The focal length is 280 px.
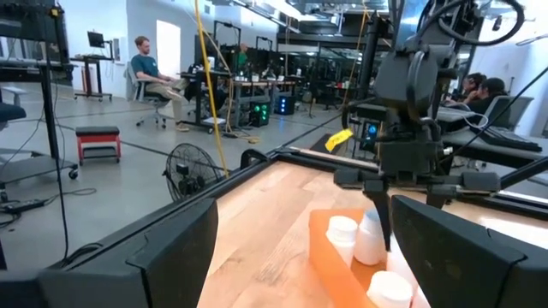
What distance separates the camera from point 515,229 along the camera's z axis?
537 millimetres

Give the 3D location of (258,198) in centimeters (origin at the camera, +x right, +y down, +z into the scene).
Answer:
(-3.7, 8.3, 56.5)

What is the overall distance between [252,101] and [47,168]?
3.15 m

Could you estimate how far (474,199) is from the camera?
0.64 m

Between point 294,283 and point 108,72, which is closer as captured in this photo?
point 294,283

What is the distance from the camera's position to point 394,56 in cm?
30.2

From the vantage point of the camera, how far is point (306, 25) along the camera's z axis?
523.1 centimetres

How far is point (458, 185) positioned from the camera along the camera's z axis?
0.32m

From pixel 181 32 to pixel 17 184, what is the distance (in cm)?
417.2

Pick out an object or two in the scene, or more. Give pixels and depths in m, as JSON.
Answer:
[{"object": "bottle", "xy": [369, 238], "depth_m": 0.373}]

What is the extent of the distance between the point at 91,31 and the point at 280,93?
3.63 metres

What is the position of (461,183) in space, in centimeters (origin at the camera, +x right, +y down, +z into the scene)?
(21.0, 3.0, 31.2)

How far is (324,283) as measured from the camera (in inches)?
13.53

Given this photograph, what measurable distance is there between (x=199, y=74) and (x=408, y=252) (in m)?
4.64

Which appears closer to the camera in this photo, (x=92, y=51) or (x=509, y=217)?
(x=509, y=217)

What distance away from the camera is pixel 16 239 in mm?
1651

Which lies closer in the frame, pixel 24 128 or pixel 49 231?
pixel 49 231

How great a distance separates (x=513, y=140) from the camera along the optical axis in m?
1.04
